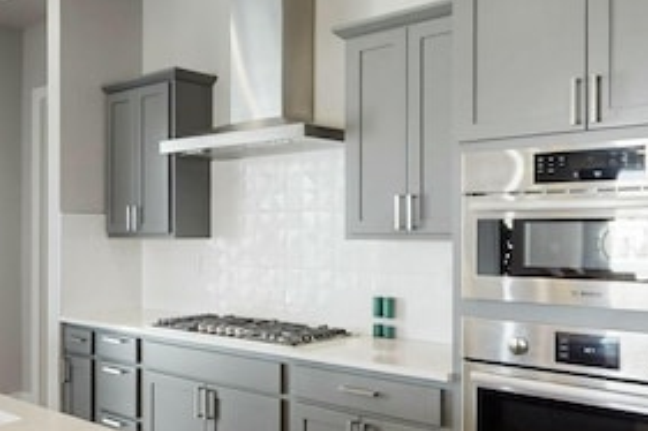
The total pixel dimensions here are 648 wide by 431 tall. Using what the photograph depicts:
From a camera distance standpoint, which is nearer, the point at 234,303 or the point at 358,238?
the point at 358,238

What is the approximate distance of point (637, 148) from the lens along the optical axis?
2246 mm

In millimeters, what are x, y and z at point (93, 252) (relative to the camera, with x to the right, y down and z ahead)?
(-1365, 217, 4080)

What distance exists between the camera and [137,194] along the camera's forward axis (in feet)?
12.8

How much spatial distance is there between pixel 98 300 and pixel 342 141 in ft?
5.96

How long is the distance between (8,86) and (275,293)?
2.85 metres

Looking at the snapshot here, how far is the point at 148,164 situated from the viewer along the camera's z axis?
386 centimetres

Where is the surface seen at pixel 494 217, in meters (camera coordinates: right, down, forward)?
(0.53, 0.01, 2.48)

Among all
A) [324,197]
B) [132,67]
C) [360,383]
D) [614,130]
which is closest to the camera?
[614,130]

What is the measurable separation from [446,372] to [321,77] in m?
1.64

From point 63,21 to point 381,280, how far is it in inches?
89.6

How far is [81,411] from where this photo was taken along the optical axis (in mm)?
3643

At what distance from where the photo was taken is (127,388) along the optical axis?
3445 mm

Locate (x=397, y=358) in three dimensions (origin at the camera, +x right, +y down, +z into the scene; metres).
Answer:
(0.26, 0.54, 2.79)

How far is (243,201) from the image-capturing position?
12.7 ft

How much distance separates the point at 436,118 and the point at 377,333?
3.21 ft

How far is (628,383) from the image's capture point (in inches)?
88.6

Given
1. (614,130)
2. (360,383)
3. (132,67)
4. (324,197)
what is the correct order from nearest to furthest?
1. (614,130)
2. (360,383)
3. (324,197)
4. (132,67)

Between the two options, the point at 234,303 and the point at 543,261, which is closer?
the point at 543,261

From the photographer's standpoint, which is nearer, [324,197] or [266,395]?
[266,395]

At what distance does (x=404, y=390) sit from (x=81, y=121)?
2.45 meters

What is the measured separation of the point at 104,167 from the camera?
161 inches

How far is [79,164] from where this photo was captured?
3.97 m
